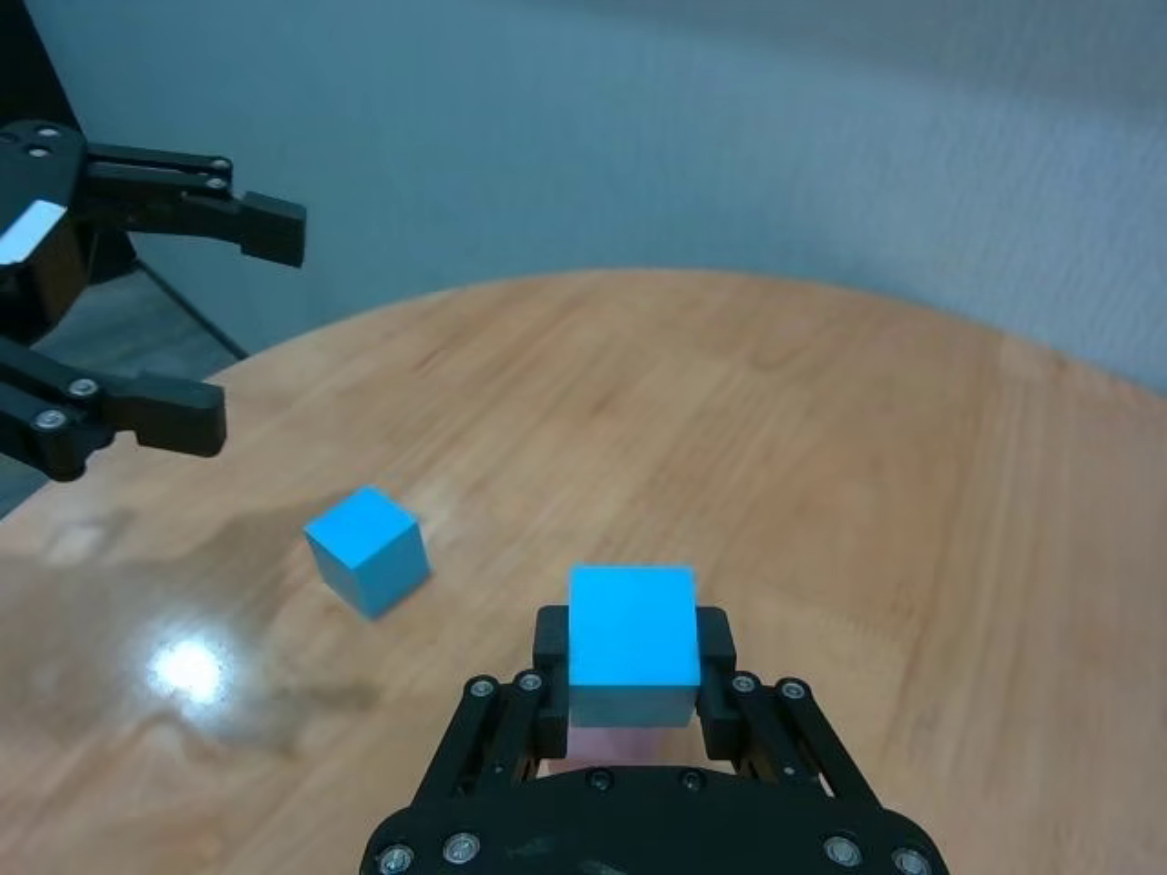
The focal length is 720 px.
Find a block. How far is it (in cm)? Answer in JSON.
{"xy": [367, 542], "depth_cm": 25.6}
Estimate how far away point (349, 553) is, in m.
0.251
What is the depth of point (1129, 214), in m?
0.342
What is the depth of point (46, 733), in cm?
23.4
